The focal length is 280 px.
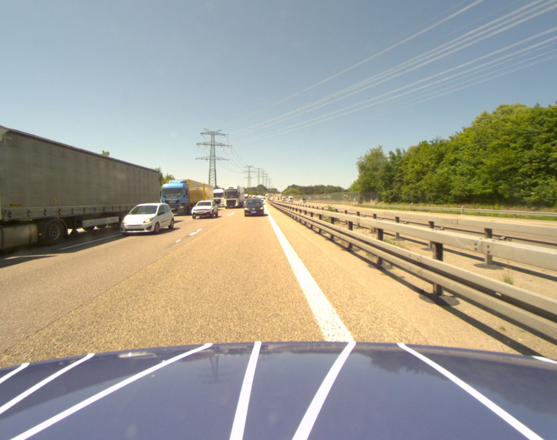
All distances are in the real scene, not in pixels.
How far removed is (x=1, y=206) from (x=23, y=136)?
7.92 ft

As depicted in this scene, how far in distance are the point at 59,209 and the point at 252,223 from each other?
1093 centimetres

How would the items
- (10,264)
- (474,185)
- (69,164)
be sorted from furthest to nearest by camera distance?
(474,185) > (69,164) > (10,264)

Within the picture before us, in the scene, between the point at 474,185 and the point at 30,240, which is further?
the point at 474,185

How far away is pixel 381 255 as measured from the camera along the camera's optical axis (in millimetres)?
5365

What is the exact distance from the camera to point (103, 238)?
1283cm

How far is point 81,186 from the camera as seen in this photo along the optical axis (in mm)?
11364

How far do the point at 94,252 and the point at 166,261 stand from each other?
11.5 ft

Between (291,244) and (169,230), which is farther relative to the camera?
(169,230)

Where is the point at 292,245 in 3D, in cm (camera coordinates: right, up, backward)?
(43, -87, -985)

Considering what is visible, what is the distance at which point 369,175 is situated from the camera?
68.2 meters

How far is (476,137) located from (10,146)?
50.8 metres

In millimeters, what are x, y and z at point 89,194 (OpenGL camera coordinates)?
(-8614, 1146, -11932)

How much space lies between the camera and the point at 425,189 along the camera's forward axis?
162 ft

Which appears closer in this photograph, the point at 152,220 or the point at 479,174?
the point at 152,220

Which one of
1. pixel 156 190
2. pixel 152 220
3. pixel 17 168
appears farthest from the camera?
pixel 156 190

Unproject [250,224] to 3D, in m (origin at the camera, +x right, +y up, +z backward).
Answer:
(-1.95, -0.24, -18.18)

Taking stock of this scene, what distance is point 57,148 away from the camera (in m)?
9.90

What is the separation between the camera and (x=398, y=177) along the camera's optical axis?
5731 cm

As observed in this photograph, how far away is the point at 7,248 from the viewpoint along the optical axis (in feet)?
26.3

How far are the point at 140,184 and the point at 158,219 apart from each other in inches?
230

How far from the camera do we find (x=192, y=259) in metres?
7.85

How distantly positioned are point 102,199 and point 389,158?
65750 millimetres
